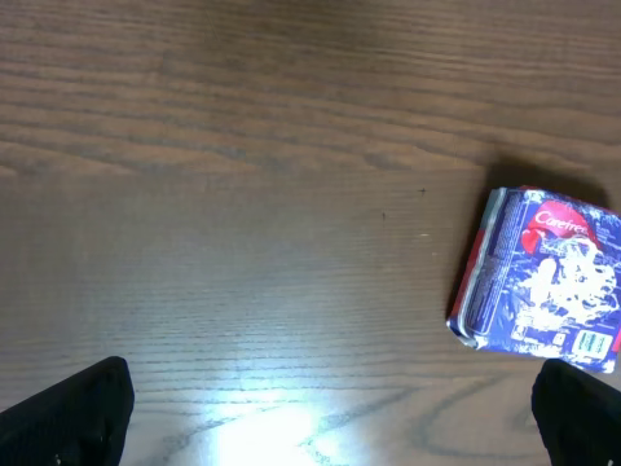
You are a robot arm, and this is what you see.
depth from camera for the packet at pixel x=551, y=288
Measure in metres. A rough figure will do. Just the number.
0.28
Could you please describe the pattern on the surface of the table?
The table has a brown wood grain pattern with darker streaks running mostly from side to side.
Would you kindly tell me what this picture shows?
A blue-purple Carefree packet lies on the right side of a brown wooden surface, with two black gripper fingers at the bottom corners and a bright reflection between them.
So how far is point x=252, y=293 from point x=203, y=365? Measure in metres. A rough figure will do. Just the number.
0.06
distance from camera to point x=234, y=276? Measure in metres. A rough figure will do. Just the number.
0.31
how far away is point x=317, y=308 from the packet at pixel x=551, y=288
Measure in metres. A rough figure will do. Just the number.
0.17
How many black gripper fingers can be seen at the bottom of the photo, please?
Two gripper fingers
